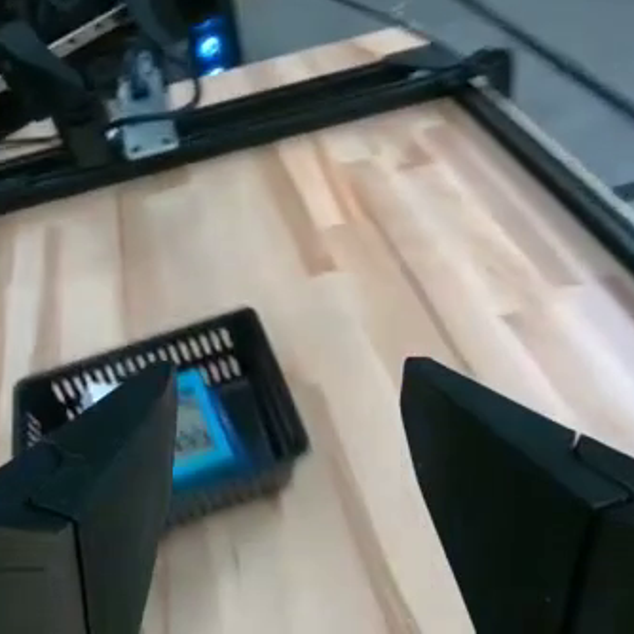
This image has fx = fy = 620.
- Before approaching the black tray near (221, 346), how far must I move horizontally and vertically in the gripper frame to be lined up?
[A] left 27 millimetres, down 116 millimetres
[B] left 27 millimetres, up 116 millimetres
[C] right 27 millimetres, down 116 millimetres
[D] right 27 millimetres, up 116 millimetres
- A
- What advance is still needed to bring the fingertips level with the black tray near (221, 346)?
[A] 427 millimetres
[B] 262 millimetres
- B
